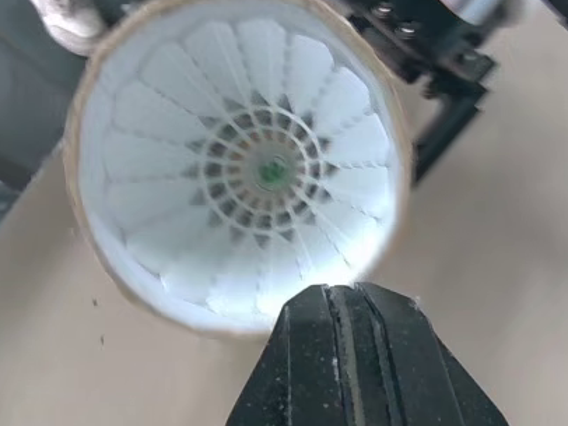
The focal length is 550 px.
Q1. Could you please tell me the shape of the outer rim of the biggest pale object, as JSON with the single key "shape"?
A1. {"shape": "round"}

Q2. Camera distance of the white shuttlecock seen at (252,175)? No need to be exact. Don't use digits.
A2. fourteen centimetres

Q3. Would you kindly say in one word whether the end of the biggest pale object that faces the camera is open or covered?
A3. Open

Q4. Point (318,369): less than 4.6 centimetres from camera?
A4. no

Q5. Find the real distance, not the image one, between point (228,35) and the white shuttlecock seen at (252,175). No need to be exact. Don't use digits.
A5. four centimetres

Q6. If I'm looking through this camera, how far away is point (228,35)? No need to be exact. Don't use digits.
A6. twelve centimetres

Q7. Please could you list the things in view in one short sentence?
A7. There is a white shuttlecock seen from its feathered end, a dark gripper tip, some black hardware, and part of a light shoe over a beige surface.

